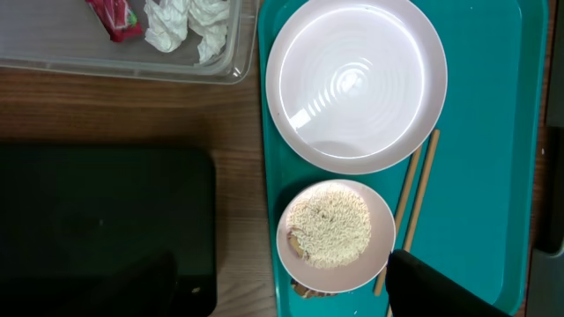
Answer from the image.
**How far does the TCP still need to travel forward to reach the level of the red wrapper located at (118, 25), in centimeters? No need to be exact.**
21 cm

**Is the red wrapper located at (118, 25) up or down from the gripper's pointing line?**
up

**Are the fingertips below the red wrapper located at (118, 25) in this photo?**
yes

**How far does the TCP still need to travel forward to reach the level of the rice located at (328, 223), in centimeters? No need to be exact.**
18 cm

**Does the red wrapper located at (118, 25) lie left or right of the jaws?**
left

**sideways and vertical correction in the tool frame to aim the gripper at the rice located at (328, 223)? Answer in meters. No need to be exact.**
right by 0.05 m, down by 0.13 m

